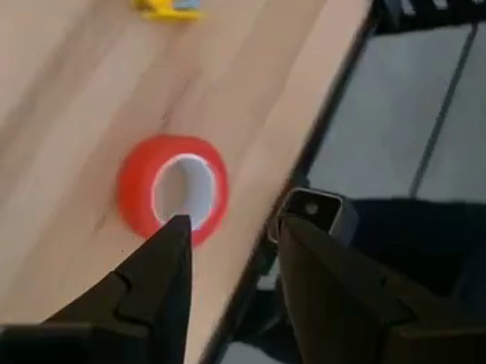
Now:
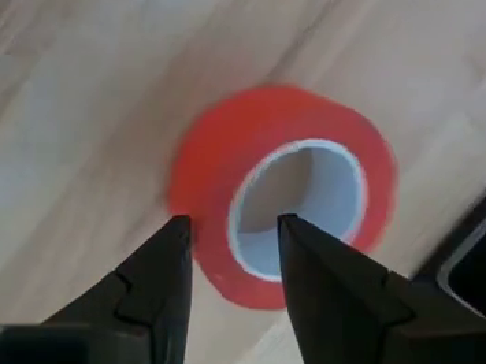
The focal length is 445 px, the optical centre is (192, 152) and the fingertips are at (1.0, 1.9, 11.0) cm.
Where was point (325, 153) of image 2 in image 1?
[192, 161]
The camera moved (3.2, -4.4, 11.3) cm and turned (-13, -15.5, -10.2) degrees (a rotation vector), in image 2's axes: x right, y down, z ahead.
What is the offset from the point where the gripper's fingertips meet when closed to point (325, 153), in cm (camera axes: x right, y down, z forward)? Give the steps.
In image 1: (192, 161)
Lens distortion: small
Corrected for the turn = (192, 161) rotated by (13, 15.5, 10.2) degrees = (324, 68)
Disparity in y = 68 − 153 = -85 px
Pixels from centre = 68 − 152 = -84 px
Depth = (focal length × move down − pixels from centre × move ahead) ÷ disparity = (445 × (-4.4) − (-84) × 11.3) ÷ (-85) = (-1958 − (-949.2)) ÷ (-85) = -1008.8 ÷ (-85) = 11.9 cm
Right of the camera = (x − centre x) × depth ÷ focal length = (325 − 192) × 11.9 ÷ 445 = 3.6 cm
Down from the camera = (y − centre y) × depth ÷ focal length = (153 − 152) × 11.9 ÷ 445 = 0.0 cm
Offset = (right, down, depth) − fingertips = (3.6, 0.0, 11.9) − (1.0, 1.9, 11.0) = (2.6, -1.9, 0.9) cm
Is that point where the fingertips would close? no
